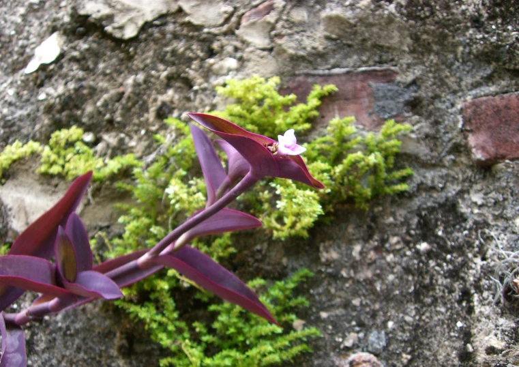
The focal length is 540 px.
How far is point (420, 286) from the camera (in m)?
0.49
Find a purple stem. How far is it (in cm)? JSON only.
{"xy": [187, 226], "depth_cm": 42.2}
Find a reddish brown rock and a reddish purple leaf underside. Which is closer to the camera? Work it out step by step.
Reddish brown rock: pixel (352, 96), depth ≈ 55.9 cm
Reddish purple leaf underside: pixel (215, 280), depth ≈ 45.7 cm
Compare the depths: 45.7 < 55.9
Closer to the camera: reddish purple leaf underside
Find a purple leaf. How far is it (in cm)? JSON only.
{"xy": [257, 151], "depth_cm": 36.7}
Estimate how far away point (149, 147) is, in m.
0.59
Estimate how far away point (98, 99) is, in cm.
60.5
